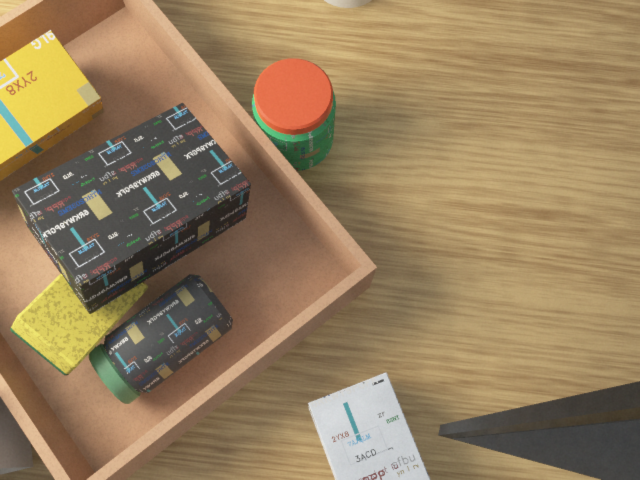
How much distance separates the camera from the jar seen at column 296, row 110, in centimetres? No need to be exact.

61

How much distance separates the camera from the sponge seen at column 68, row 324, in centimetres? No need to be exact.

57

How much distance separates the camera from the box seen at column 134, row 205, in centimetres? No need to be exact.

56

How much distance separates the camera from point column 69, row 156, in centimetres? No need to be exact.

70

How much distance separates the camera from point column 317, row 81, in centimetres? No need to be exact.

62

